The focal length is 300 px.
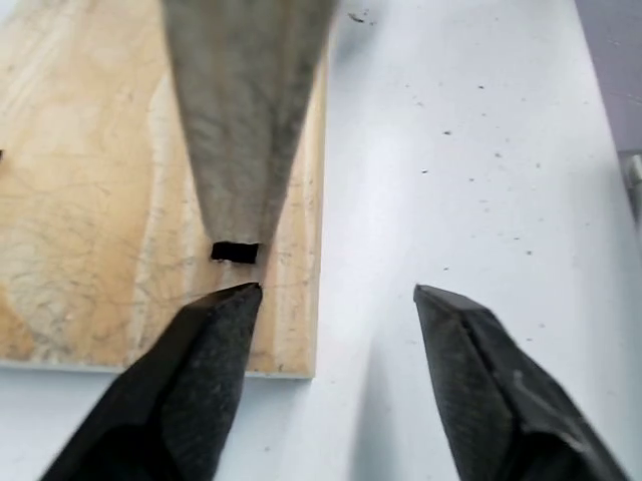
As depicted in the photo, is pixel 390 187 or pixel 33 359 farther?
pixel 390 187

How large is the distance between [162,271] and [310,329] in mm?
57

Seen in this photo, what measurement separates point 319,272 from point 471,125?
12.5 cm

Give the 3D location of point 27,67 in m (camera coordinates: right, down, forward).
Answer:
(-0.143, -0.093, 0.139)

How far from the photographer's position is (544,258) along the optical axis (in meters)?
0.140

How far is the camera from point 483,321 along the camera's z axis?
6.8 cm

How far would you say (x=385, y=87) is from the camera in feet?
0.571

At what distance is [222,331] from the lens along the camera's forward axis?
71mm

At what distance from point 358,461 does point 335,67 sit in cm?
19.4

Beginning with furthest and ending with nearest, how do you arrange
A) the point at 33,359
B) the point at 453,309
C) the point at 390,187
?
1. the point at 390,187
2. the point at 33,359
3. the point at 453,309

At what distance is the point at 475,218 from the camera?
0.145 meters

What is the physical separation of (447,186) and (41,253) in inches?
6.62

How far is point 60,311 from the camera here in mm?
100

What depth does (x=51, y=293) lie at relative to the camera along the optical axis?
0.100 meters

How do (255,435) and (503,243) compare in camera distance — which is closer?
(255,435)

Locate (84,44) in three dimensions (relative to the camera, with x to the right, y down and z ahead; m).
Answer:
(-0.122, -0.109, 0.149)

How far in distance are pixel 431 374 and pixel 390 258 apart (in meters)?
0.058

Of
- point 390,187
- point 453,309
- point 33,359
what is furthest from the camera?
point 390,187

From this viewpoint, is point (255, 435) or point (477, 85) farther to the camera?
point (477, 85)

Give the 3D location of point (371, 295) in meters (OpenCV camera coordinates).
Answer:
(0.017, 0.013, 0.123)

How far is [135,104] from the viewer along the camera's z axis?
0.140 m

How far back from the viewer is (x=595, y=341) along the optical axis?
12.5cm

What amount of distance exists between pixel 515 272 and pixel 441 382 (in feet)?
0.277
